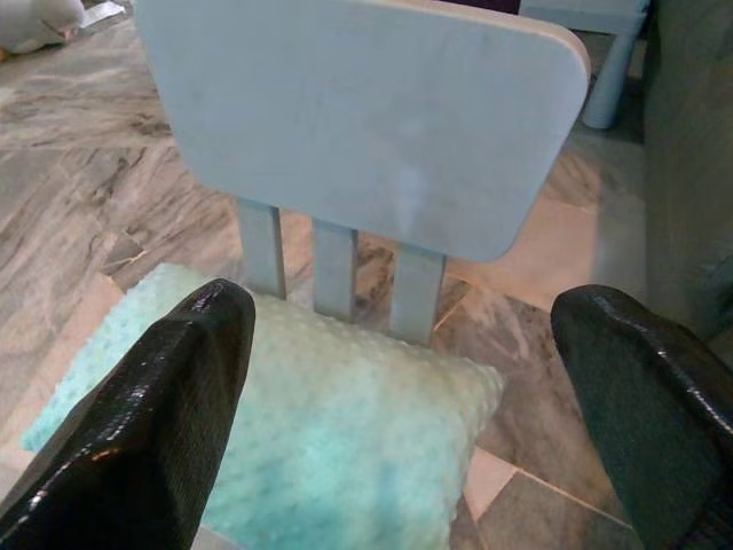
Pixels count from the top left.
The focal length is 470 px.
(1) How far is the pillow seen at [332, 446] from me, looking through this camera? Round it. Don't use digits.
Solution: Thirty-nine centimetres
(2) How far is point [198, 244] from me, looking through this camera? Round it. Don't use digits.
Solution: One hundred six centimetres
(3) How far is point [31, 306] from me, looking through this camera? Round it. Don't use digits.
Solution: Ninety-eight centimetres
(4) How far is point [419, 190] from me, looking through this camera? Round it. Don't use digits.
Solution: Thirty-nine centimetres
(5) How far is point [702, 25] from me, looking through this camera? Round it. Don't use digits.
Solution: Eighty-one centimetres
